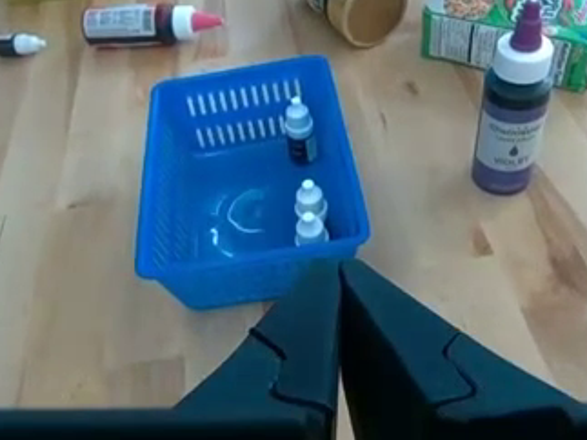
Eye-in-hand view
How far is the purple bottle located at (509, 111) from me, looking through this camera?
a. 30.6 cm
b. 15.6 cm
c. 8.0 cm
a
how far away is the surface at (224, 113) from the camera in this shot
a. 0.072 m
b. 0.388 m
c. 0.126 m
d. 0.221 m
b
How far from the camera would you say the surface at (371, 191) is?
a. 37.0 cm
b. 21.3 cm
a
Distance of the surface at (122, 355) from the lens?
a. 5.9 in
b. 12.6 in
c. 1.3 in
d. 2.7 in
b
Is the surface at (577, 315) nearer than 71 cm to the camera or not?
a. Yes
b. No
a
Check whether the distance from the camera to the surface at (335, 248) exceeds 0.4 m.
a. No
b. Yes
a
